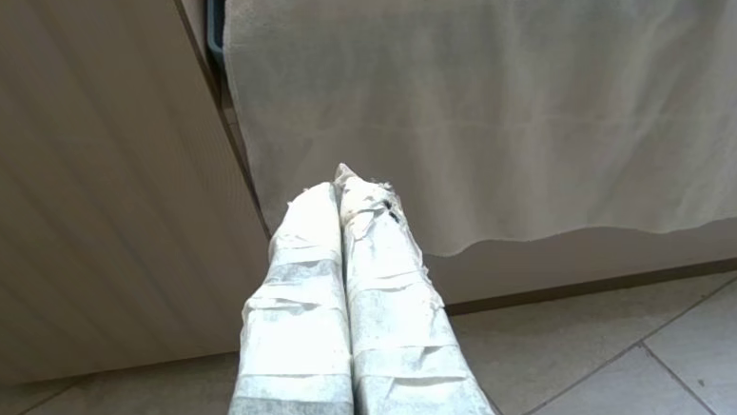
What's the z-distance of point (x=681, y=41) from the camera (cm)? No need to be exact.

43 centimetres

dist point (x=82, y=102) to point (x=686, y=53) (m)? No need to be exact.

0.40 metres

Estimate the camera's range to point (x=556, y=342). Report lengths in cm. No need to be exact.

72 centimetres

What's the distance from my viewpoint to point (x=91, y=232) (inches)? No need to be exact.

19 inches

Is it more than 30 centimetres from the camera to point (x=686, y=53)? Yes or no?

yes

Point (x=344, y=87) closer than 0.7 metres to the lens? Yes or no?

yes

